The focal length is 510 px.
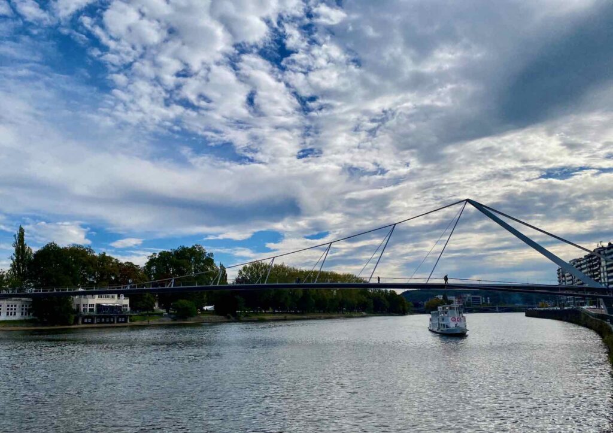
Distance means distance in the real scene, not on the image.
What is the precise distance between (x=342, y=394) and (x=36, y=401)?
1739cm

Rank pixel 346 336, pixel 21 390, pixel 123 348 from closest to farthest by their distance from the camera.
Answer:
1. pixel 21 390
2. pixel 123 348
3. pixel 346 336

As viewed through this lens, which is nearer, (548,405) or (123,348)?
(548,405)

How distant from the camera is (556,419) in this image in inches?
953

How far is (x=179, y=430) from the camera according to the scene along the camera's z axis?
22.5 m

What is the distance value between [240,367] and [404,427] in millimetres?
21894

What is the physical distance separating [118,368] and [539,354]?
39.3 metres

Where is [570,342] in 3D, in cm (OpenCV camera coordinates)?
(3325, 1593, 6444)

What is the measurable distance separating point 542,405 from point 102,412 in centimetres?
2295

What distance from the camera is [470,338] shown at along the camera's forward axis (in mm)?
74750

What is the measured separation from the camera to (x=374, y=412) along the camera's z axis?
25875 mm

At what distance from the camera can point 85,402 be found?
28.5 meters

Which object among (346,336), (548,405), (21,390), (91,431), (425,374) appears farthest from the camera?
(346,336)

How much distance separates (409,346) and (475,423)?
1513 inches

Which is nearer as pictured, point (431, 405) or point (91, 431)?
point (91, 431)

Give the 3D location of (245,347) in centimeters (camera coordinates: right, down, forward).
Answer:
(-707, 1525, 5944)

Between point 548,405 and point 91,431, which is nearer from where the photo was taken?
point 91,431

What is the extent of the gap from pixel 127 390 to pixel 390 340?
46.3 m

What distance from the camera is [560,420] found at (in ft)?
78.8

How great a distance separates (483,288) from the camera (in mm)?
63438

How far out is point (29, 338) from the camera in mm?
75875

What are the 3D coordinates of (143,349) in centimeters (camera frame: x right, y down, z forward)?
(-1862, 1517, 5834)

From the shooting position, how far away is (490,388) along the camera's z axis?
3186 cm
